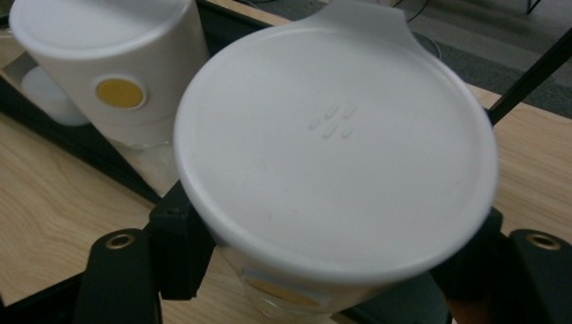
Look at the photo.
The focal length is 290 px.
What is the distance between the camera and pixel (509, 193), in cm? Close to 22.6 cm.
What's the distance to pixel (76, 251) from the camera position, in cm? It's 19.2 cm away.
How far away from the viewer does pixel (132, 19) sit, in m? About 0.096 m.
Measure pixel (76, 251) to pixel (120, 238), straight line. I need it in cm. Estimated: 16.7 cm.
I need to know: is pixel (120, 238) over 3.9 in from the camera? No
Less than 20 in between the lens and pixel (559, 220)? Yes
